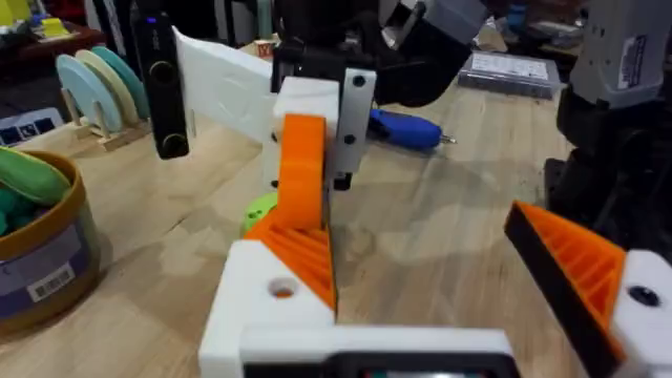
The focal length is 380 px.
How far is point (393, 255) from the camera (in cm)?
39.5
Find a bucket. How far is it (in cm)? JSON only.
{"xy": [43, 252], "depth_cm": 28.1}
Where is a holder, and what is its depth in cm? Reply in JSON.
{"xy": [125, 137], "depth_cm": 54.8}
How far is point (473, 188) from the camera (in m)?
0.498
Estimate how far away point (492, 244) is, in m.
0.415
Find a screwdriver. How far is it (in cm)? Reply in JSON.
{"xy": [407, 128], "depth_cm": 55.1}
